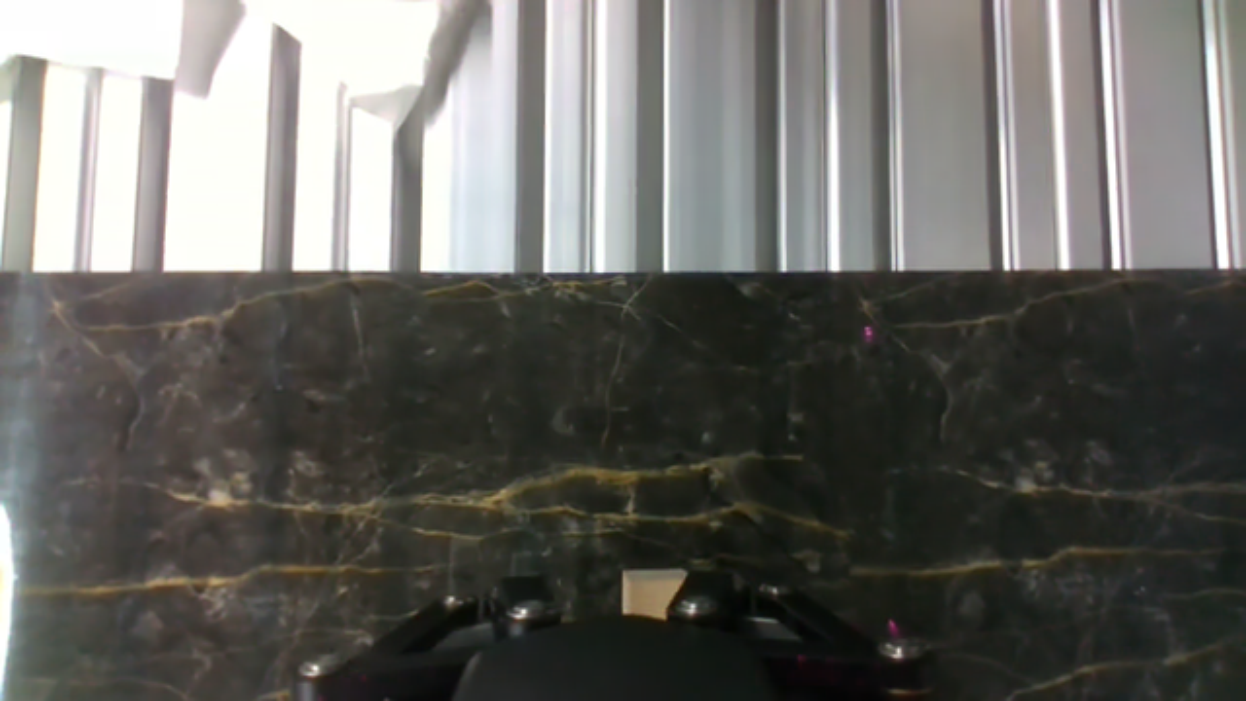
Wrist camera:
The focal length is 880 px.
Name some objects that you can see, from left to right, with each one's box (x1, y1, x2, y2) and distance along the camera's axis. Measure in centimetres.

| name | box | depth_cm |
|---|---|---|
| white vertical blind | [33, 66, 86, 273] | 28.0 |
| white vertical blind | [92, 76, 142, 273] | 28.0 |
| white vertical blind | [165, 18, 271, 271] | 28.2 |
| white vertical blind | [294, 47, 339, 271] | 28.6 |
| white vertical blind | [348, 109, 393, 271] | 28.6 |
| white vertical blind | [421, 117, 456, 273] | 28.6 |
| white vertical blind | [543, 0, 592, 273] | 29.3 |
| white vertical blind | [588, 0, 666, 273] | 29.4 |
| white vertical blind | [664, 0, 777, 271] | 29.3 |
| white vertical blind | [779, 0, 831, 271] | 29.4 |
| white vertical blind | [825, 0, 890, 271] | 29.8 |
| white vertical blind | [888, 0, 999, 271] | 30.0 |
| white vertical blind | [995, 0, 1059, 269] | 29.9 |
| white vertical blind | [1045, 0, 1108, 269] | 30.1 |
| white vertical blind | [1102, 0, 1215, 269] | 30.5 |

